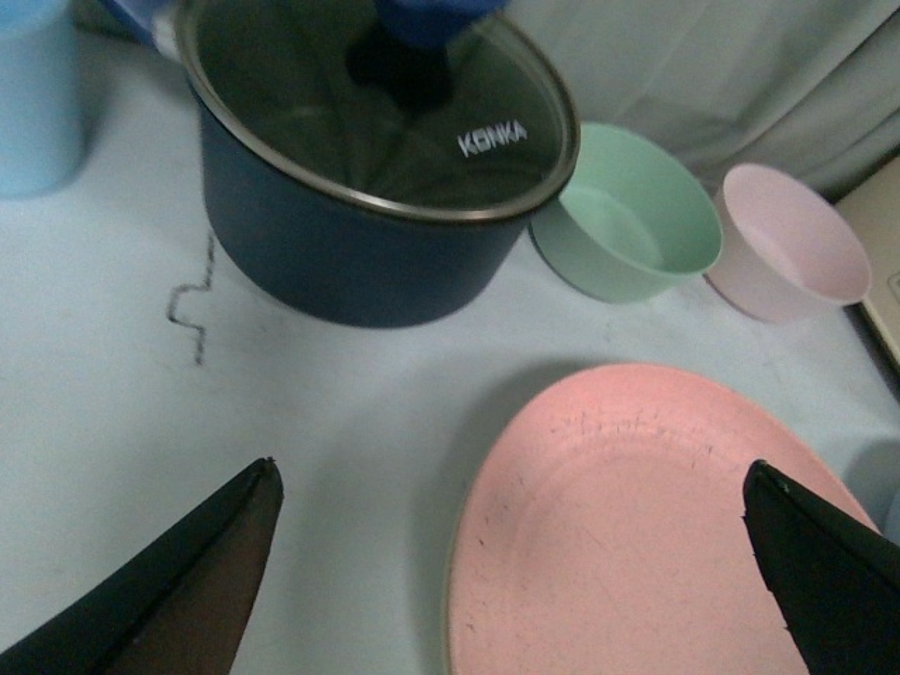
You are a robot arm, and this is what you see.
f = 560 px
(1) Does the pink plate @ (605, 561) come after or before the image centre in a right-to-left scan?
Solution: before
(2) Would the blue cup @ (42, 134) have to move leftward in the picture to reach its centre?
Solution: no
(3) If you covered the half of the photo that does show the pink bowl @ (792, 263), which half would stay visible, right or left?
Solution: left
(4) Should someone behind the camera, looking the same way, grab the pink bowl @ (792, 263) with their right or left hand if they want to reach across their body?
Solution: left
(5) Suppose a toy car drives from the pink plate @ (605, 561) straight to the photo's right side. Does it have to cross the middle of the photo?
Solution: no
